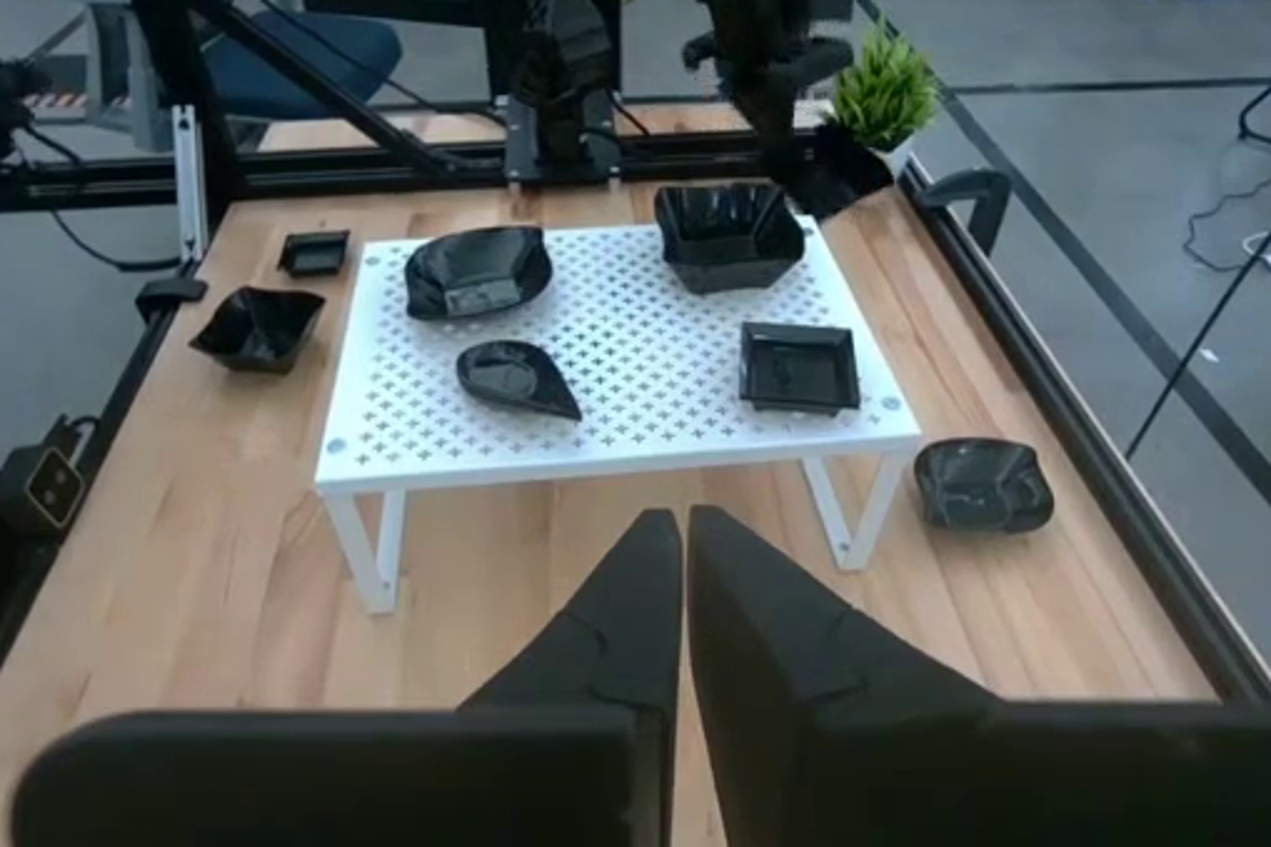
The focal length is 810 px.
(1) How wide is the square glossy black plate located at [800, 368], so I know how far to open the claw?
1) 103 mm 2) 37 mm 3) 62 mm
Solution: 3)
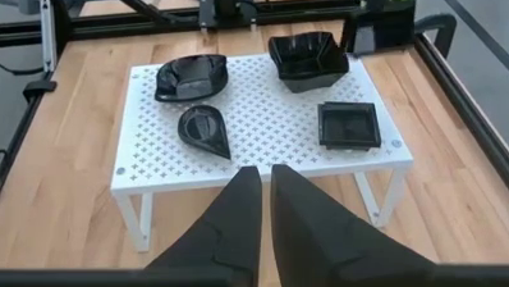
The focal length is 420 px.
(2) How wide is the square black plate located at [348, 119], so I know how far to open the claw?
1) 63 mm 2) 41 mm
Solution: 1)
